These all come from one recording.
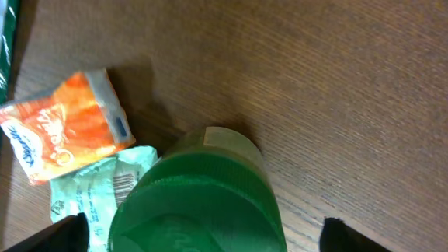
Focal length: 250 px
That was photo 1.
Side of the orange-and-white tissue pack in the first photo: left.
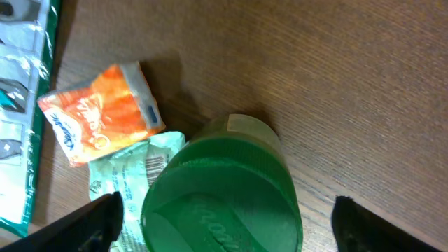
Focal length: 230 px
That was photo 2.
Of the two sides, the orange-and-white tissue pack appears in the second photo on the left.
